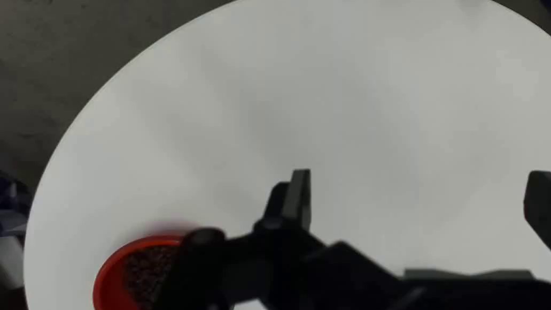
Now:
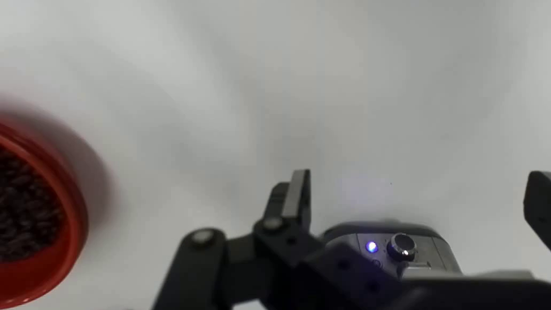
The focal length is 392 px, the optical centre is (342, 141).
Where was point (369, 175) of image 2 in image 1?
[401, 249]
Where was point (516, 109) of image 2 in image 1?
[491, 199]
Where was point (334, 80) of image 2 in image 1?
[375, 195]
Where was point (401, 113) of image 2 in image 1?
[418, 209]
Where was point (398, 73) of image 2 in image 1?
[414, 187]
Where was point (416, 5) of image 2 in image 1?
[420, 150]
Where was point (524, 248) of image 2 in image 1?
hidden
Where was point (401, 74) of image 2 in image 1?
[415, 187]
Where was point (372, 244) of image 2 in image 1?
hidden
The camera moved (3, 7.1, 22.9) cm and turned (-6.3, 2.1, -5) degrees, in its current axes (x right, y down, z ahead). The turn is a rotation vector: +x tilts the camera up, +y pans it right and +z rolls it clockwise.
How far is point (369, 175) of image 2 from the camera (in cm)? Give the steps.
Same point in image 1: (401, 249)
Lens distortion: small
Corrected for the turn = (401, 249) rotated by (6.3, -2.1, 5) degrees = (378, 207)
Disparity in y = 207 - 175 = 32 px
Pixels from centre = 207 - 141 = 66 px
Depth = (focal length × move down - pixels from centre × move ahead) / disparity = (392 × 7.1 - 66 × 22.9) / 32 = (2783.2 - 1511.4) / 32 = 1271.8 / 32 = 39.7 cm
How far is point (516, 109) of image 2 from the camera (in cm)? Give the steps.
Same point in image 1: (491, 199)
Lens distortion: small
Corrected for the turn = (491, 199) rotated by (6.3, -2.1, 5) degrees = (470, 167)
Disparity in y = 167 - 109 = 58 px
Pixels from centre = 167 - 141 = 26 px
Depth = (focal length × move down - pixels from centre × move ahead) / disparity = (392 × 7.1 - 26 × 22.9) / 58 = (2783.2 - 595.4) / 58 = 2187.8 / 58 = 37.7 cm
